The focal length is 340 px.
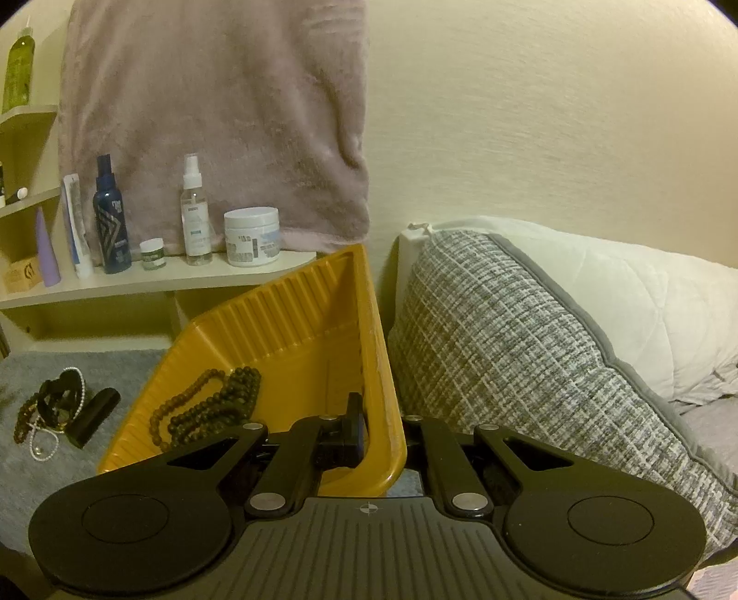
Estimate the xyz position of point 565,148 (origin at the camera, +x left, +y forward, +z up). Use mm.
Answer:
(-322, 453, 283)

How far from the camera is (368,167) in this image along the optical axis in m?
0.429

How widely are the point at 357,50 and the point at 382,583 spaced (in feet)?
1.442

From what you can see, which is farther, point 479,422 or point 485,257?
point 485,257

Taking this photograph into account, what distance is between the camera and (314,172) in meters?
0.374

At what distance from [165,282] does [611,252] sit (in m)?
0.576

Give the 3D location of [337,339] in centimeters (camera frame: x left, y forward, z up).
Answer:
(2.9, 29.5, -1.8)

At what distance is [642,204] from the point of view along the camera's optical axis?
522 millimetres

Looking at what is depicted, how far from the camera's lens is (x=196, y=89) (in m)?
0.299

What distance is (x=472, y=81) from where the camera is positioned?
388 millimetres

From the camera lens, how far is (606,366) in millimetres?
189

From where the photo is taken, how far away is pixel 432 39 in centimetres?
35.1

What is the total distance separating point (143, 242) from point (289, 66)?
27.4 cm

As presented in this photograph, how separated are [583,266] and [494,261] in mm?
179

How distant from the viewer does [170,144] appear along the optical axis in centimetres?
32.4

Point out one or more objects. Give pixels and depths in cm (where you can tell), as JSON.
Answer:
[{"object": "dark bead necklace", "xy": [208, 411]}, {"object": "grey woven pillow", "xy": [531, 351], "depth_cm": 21.3}, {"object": "clear spray bottle", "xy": [195, 217]}, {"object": "cream shelf", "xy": [152, 282], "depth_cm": 32.4}, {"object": "white tub", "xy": [252, 236], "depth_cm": 34.2}, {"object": "pinkish towel", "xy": [217, 116], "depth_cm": 32.1}]

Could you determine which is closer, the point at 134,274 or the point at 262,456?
the point at 262,456

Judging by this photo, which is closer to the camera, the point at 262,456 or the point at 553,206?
the point at 262,456
